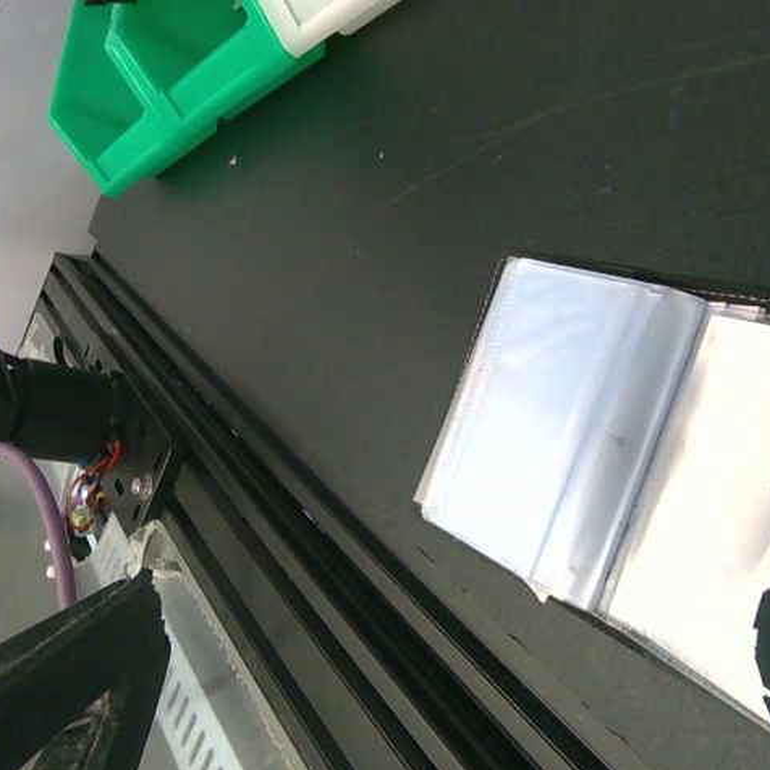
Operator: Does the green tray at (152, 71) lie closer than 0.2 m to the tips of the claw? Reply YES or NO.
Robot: NO.
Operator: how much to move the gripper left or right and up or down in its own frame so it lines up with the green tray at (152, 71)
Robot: 0.187 m to the left, then 0.079 m up.
